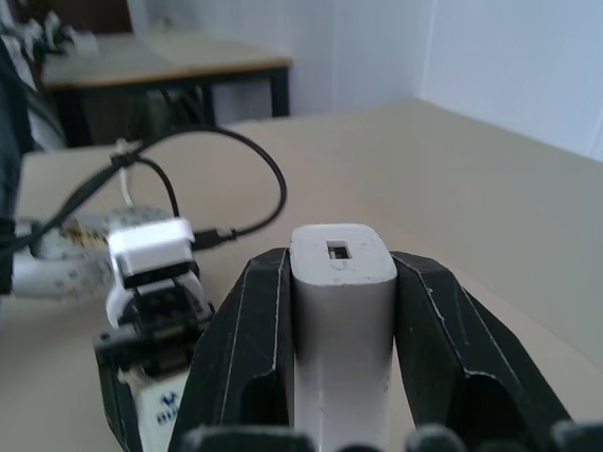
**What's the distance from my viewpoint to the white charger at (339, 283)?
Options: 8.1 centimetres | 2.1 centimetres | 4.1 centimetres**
8.1 centimetres

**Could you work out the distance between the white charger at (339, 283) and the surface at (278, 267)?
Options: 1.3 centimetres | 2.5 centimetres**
1.3 centimetres

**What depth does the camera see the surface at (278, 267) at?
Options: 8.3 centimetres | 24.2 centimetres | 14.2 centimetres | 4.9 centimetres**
8.3 centimetres

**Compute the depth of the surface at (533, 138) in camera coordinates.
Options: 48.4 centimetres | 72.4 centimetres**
72.4 centimetres

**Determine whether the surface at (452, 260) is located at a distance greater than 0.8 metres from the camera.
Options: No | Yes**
No

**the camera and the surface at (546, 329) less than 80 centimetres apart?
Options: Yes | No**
Yes

